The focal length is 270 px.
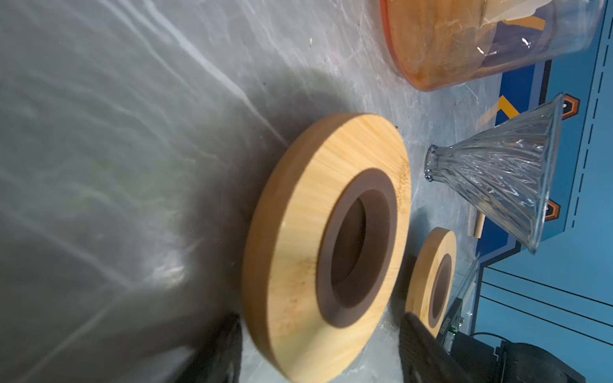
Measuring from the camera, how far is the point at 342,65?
0.395 ft

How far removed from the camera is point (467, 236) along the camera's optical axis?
1.499 feet

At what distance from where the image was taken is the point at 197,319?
0.089 m

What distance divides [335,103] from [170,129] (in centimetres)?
7.3

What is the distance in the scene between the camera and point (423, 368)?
76 mm

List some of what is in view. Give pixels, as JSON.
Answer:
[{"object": "wooden ring", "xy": [293, 273]}]

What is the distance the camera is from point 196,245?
0.276 ft

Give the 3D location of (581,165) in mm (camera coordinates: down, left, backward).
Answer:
(-49, -542, -487)

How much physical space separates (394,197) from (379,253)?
26mm

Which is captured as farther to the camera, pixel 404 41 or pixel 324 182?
pixel 404 41

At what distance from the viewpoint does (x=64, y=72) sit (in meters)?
0.056

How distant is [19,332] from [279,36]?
0.322 feet

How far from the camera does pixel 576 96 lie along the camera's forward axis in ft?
1.569

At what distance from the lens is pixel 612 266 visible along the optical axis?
480mm

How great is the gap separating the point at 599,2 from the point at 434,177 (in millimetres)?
148

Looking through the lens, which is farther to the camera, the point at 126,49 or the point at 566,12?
the point at 566,12

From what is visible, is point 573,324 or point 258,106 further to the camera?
point 573,324

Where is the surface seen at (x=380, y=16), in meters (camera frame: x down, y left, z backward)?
(-0.088, -0.040, -0.137)
